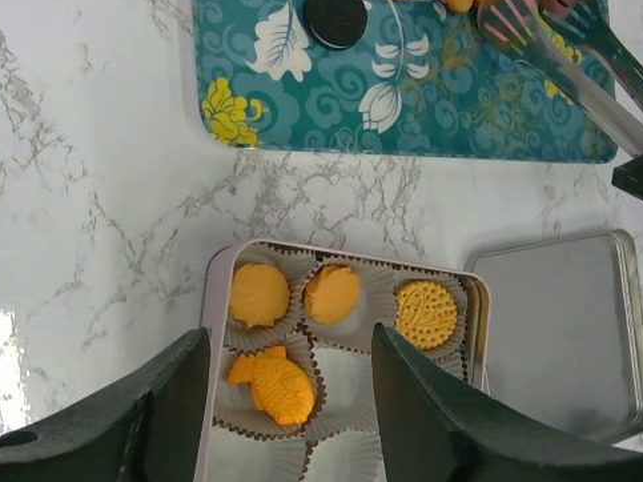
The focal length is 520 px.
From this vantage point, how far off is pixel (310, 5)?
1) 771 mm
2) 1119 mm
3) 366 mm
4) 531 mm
3
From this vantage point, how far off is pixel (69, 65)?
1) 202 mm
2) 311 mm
2
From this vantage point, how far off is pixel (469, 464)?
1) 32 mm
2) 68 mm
2
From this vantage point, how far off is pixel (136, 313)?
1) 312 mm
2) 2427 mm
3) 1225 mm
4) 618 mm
1
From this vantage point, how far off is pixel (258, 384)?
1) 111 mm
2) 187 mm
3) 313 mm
3
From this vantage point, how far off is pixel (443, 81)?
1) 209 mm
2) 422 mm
2
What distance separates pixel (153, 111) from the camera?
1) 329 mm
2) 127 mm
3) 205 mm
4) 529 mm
1
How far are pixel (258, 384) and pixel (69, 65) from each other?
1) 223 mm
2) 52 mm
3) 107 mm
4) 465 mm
1
